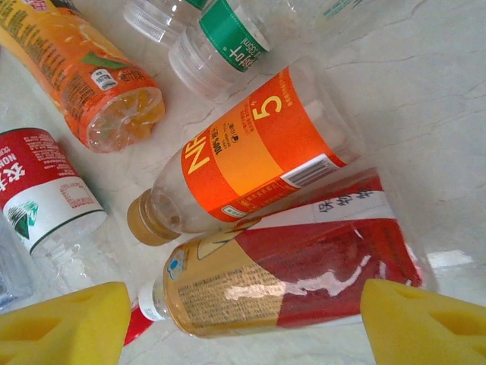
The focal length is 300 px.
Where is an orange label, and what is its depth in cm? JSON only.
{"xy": [263, 151], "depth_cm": 13.8}
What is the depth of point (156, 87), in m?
0.20
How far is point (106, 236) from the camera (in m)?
0.28
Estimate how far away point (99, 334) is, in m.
0.08
